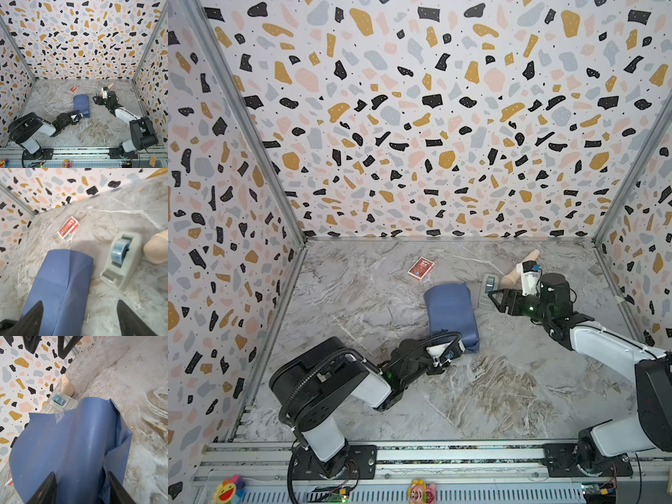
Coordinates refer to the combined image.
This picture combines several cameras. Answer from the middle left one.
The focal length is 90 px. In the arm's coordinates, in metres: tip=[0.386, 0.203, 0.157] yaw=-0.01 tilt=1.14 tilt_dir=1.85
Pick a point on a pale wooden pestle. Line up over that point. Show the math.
Pale wooden pestle: at (165, 243)
Spot straight below the gripper: (115, 311)
Gap right in the picture ≈ 0.114 m
Gap up in the picture ≈ 0.085 m
Picture right, in the arm's axes = (cos(yaw), sin(yaw)) = (cos(-0.01), sin(-0.01)) = (1.000, -0.010)
Picture up, in the arm's axes = (-sin(yaw), cos(yaw)) = (0.010, 1.000)
Move = gap right · picture right + gap up · picture up = 0.114 · (1.000, -0.010) + 0.085 · (0.010, 1.000) = (0.115, 0.084) m
New position = tip + move = (0.386, 0.203) + (0.115, 0.084) = (0.501, 0.287) m
Distance to move = √(0.115² + 0.084²) = 0.142 m
Lined up before the move (within 0.02 m)? 0.142 ≥ 0.02, so no
